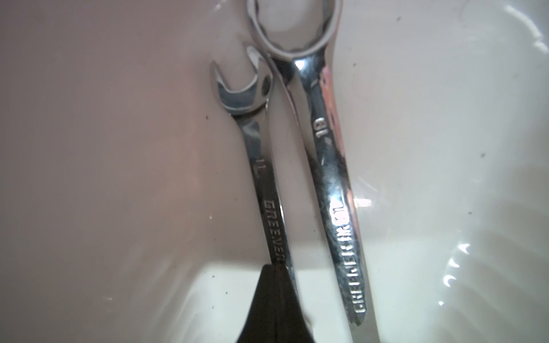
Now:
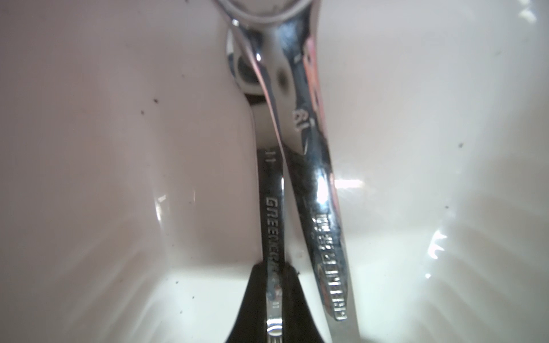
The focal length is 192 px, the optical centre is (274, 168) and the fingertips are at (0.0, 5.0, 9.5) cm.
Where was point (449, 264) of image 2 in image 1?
[471, 269]
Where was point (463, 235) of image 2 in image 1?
[487, 240]
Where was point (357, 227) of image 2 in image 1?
[374, 234]
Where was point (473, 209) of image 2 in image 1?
[495, 214]
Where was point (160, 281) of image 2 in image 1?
[200, 273]
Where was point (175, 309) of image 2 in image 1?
[208, 303]
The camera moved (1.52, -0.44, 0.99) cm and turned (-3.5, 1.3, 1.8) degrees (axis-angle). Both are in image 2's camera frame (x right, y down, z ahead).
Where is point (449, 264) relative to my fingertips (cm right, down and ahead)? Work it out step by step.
Match in image 1: (471, 269)
Lens distortion: small, but non-square pixels can throw off triangulation
Estimated depth ~ 8.8 cm
Right of the camera ~ 8.0 cm
Down from the camera ~ 4.1 cm
From the fingertips = (right, down, depth) - fingertips = (8.0, 4.1, 8.8) - (0.0, 5.0, 9.5) = (8.0, -0.9, -0.7) cm
Between the fingers? no
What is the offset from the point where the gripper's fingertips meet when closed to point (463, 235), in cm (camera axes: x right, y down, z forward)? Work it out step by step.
Match in image 1: (487, 240)
Lens distortion: small
With the camera's turn undone = (487, 240) rotated by (3.5, -1.3, -1.8) degrees = (475, 219)
Parallax in y = 219 - 235 = -16 px
Pixels from centre = 219 - 168 = 51 px
Depth = (focal length * move down - pixels from centre * move ahead) / parallax = (192 * (-0.44) - 51 * 0.99) / (-16) = (-84.48 - 50.49) / (-16) = -134.97 / (-16) = 8.4 cm
Right of the camera ~ 8.3 cm
Down from the camera ~ 2.7 cm
From the fingertips = (right, down, depth) - fingertips = (8.3, 2.7, 8.4) - (0.0, 5.0, 9.5) = (8.3, -2.3, -1.1) cm
Between the fingers? no
